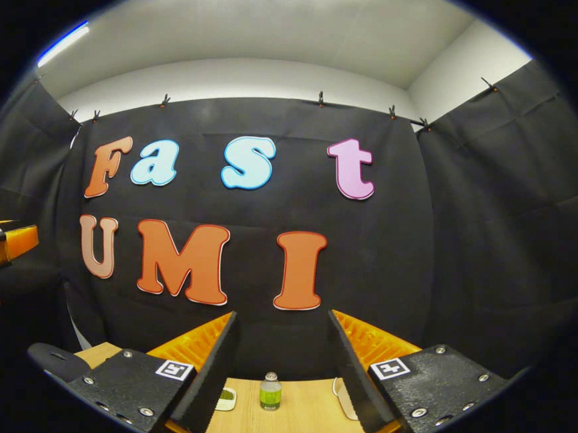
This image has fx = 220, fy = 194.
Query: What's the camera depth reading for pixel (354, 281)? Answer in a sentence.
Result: Its depth is about 684 millimeters.
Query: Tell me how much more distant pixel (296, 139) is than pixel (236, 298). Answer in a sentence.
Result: My estimate is 165 millimeters.
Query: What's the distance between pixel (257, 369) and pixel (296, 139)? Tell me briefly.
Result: roughly 1017 millimeters
